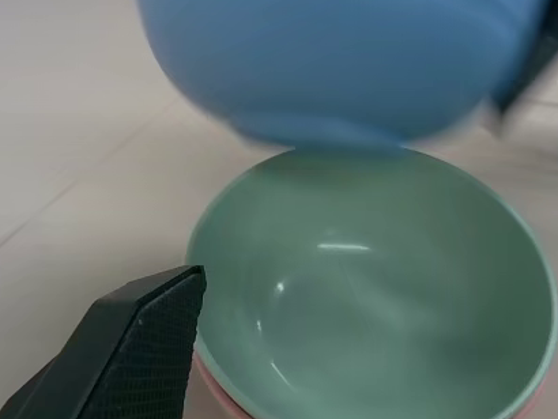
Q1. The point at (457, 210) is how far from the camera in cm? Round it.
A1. 22 cm.

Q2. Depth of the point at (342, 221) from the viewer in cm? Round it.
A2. 24 cm.

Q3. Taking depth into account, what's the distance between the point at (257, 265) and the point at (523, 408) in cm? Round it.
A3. 12 cm.

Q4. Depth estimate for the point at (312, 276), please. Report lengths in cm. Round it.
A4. 24 cm.

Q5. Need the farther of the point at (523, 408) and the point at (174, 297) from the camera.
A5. The point at (523, 408).

